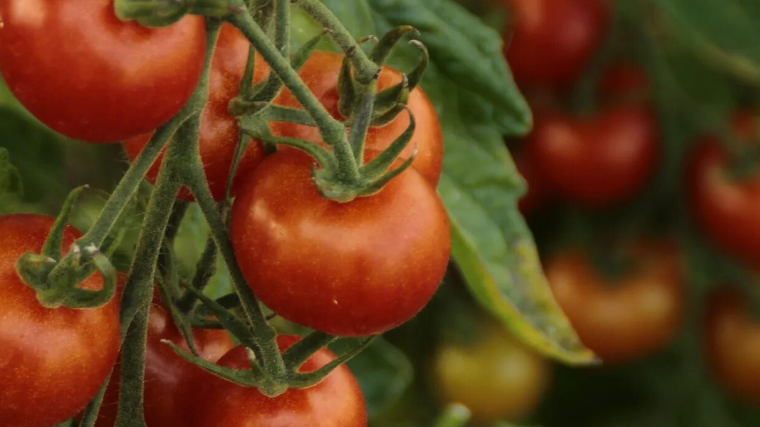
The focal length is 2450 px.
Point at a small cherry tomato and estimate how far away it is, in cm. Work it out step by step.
Location: (340, 247)
Endpoints: (232, 217), (444, 273)
Apparent span = sqrt((444 - 232)**2 + (273 - 217)**2) = 219 px
Physical span ~ 3.5 cm
Depth = focal length * physical span / apparent span = 2450 * 3.5 / 219 = 39.2 cm
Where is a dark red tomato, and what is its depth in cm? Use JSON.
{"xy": [91, 39], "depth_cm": 37.4}
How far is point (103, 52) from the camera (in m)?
0.37
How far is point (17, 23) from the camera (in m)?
0.38
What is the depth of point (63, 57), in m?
0.38
